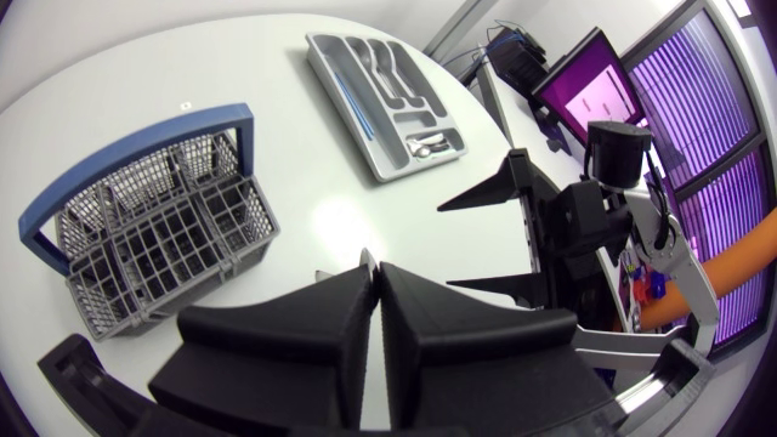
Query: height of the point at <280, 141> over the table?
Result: Its height is 0 cm.
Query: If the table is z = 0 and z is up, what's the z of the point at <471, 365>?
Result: Its height is 33 cm.
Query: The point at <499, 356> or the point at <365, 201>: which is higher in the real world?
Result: It's the point at <499, 356>.
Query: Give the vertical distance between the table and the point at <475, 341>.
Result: It's 33 cm up.
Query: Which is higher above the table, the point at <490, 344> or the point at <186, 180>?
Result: It's the point at <490, 344>.
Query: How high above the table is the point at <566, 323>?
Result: Its height is 34 cm.
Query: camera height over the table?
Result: The camera is at 36 cm.
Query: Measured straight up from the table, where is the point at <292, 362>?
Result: Its height is 31 cm.
